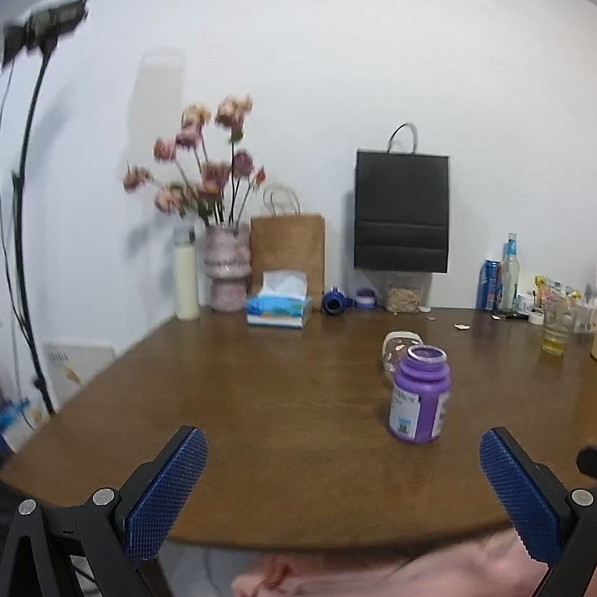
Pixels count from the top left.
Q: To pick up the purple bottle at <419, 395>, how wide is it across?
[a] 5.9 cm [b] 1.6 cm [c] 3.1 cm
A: a
